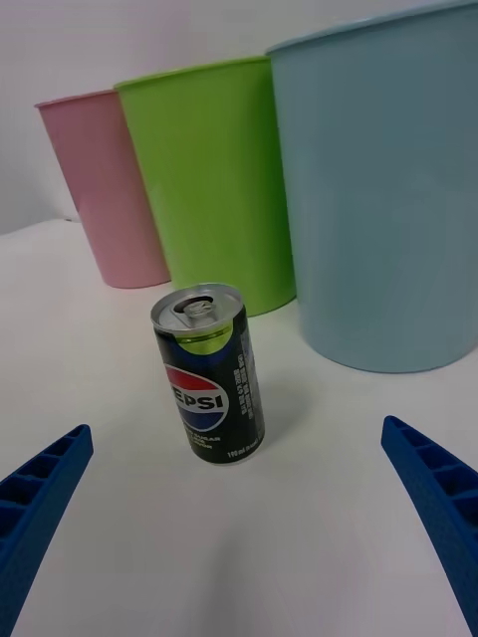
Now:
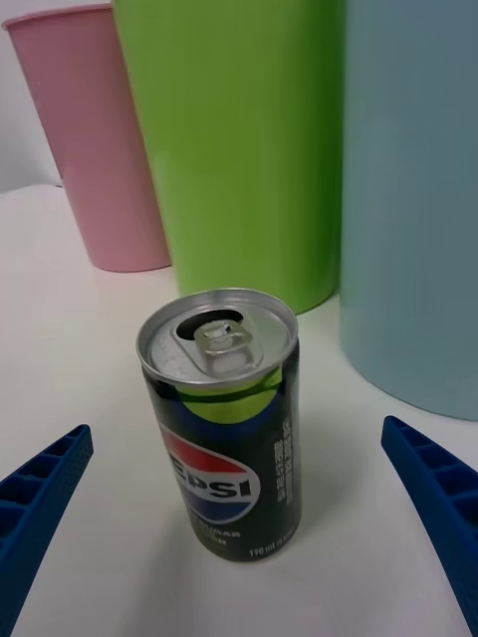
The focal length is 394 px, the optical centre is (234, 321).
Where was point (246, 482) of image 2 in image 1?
[219, 396]
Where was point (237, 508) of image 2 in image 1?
[216, 417]
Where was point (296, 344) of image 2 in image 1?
[242, 308]
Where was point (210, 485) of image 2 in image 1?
[198, 400]
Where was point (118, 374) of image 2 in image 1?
[133, 362]
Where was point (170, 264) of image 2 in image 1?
[169, 279]
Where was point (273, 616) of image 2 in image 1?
[244, 490]
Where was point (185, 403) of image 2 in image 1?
[179, 344]
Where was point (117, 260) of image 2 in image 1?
[125, 279]
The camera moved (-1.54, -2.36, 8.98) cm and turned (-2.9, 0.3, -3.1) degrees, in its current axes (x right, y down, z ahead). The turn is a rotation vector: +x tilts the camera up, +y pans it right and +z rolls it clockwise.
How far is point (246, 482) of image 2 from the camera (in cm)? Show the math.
Match in image 1: (219, 396)
Lens distortion: small
Without the rotation = (219, 396) rotated by (2.9, -0.3, 3.1) degrees = (214, 375)
Parallax in y = 375 − 482 = -107 px
Pixels from centre = 375 − 321 = 54 px
Depth = (focal length × move down − pixels from centre × move ahead) / parallax = (394 × (-2.36) − 54 × 8.98) / (-107) = (-929.84 − 484.92) / (-107) = -1414.76 / (-107) = 13.2 cm
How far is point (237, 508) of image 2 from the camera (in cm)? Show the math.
Match in image 1: (216, 417)
Lens distortion: small
Without the rotation = (216, 417) rotated by (2.9, -0.3, 3.1) degrees = (210, 395)
Parallax in y = 395 − 508 = -113 px
Pixels from centre = 395 − 321 = 74 px
Depth = (focal length × move down − pixels from centre × move ahead) / parallax = (394 × (-2.36) − 74 × 8.98) / (-113) = (-929.84 − 664.52) / (-113) = -1594.36 / (-113) = 14.1 cm
